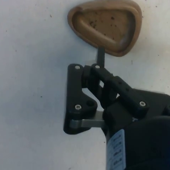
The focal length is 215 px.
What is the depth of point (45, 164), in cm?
51.7
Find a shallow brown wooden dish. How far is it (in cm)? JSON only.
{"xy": [105, 26], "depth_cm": 29.8}
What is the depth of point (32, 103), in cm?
40.1
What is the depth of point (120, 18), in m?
0.29
